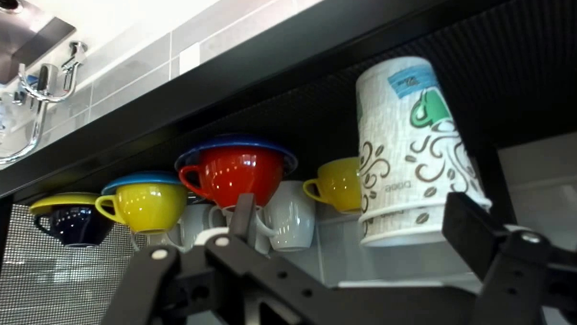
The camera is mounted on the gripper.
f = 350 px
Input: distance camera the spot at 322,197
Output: 0.488 m
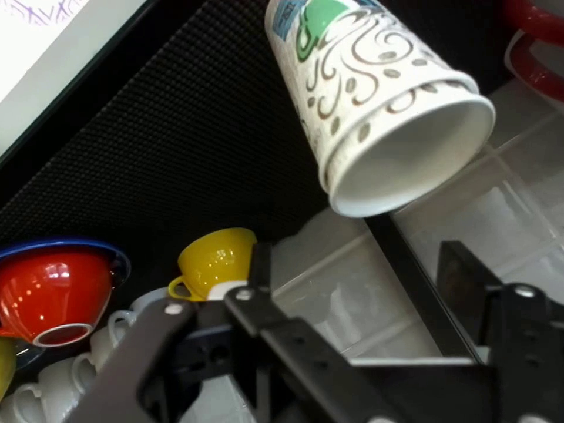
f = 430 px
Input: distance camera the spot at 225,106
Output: 0.304 m
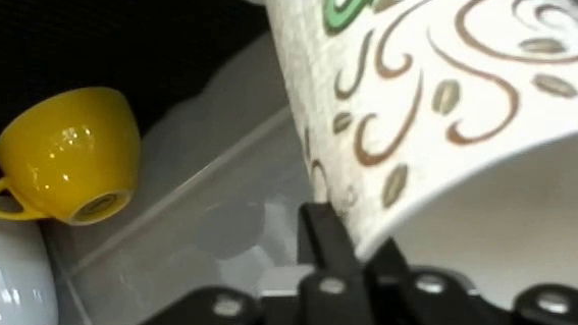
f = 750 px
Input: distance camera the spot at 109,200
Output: 0.462 m
